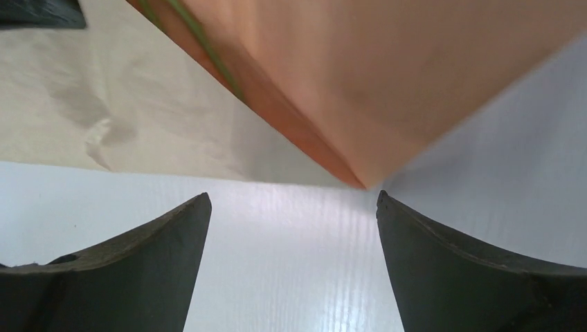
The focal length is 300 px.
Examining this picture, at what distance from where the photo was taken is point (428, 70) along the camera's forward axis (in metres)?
0.131

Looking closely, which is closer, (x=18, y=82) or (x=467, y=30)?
(x=467, y=30)

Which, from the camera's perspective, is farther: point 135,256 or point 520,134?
point 520,134

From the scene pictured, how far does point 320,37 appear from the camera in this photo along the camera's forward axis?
0.143 metres

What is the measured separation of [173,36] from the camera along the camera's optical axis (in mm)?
170

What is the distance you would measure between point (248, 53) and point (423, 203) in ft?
0.391

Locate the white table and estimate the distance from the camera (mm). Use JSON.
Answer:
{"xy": [291, 277], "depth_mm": 191}

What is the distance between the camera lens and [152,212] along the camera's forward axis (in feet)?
0.729

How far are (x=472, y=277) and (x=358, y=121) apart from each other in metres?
0.093

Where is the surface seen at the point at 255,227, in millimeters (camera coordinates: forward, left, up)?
(191, 26, -39)

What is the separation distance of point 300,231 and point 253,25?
118 millimetres

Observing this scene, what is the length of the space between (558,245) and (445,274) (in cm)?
9.1

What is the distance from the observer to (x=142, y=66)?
0.182 metres

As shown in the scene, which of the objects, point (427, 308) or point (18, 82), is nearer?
point (427, 308)

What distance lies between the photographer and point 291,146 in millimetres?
166

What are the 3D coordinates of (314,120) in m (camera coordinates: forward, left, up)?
(0.156, -0.010, 0.024)

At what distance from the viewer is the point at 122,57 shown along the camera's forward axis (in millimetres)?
186

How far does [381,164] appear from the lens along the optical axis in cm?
15.1
